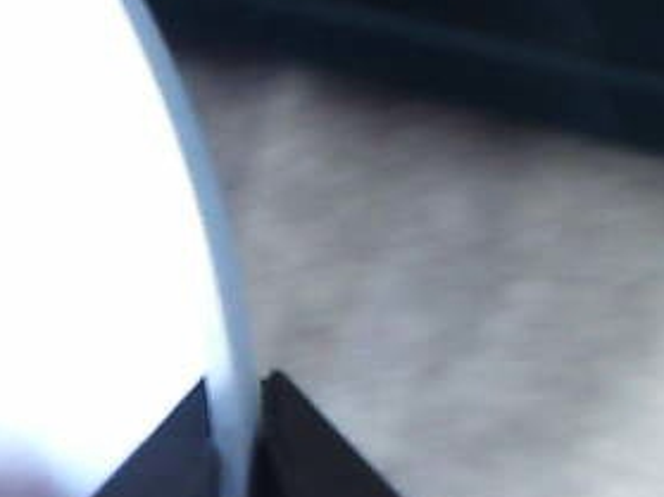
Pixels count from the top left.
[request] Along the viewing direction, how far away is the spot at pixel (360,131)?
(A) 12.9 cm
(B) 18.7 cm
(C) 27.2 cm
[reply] (B)
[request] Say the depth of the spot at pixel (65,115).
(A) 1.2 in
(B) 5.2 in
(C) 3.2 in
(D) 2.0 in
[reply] (B)
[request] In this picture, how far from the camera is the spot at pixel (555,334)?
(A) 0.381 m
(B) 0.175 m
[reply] (B)
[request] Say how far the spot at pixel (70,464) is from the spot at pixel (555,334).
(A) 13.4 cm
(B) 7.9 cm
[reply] (B)
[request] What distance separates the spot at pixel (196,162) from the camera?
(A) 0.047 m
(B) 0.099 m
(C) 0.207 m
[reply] (B)
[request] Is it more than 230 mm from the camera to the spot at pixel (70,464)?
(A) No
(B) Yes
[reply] (A)
